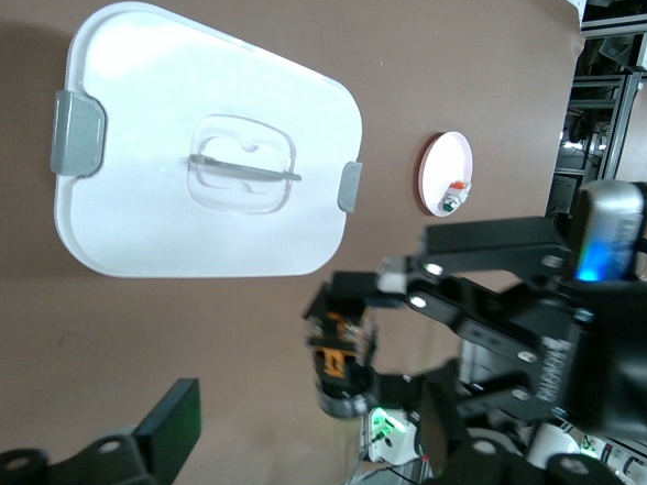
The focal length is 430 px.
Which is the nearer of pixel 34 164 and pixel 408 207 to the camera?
pixel 34 164

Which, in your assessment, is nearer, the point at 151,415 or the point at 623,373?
the point at 151,415

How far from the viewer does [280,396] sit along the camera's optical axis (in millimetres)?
768

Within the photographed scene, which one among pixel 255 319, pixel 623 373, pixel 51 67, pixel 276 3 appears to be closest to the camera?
pixel 623 373

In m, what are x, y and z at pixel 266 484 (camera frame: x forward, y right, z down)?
(0.798, -0.107, 0.457)

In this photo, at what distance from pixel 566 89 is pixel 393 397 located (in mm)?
1357

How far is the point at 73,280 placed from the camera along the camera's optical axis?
0.51 metres

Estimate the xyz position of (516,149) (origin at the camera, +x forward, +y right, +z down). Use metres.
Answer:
(1.129, 0.520, -0.252)

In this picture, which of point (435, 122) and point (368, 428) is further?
point (368, 428)

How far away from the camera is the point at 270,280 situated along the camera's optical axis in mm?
691

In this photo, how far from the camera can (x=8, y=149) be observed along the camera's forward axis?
43.9 centimetres

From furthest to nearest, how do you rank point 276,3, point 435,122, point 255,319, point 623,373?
point 435,122 → point 255,319 → point 276,3 → point 623,373

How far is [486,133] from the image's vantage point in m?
1.01

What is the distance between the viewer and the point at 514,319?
0.16 m

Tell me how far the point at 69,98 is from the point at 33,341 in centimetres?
30.7

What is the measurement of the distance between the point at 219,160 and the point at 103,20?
0.14 metres

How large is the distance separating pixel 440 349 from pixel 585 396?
991 mm

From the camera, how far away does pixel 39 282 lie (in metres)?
0.48

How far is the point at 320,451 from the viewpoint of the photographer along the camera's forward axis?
0.88 meters

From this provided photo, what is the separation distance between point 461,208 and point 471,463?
3.192 feet

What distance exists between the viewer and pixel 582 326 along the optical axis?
0.16 meters

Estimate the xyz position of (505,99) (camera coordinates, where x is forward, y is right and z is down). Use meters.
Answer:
(1.032, 0.448, -0.352)

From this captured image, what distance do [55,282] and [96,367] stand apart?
0.13m
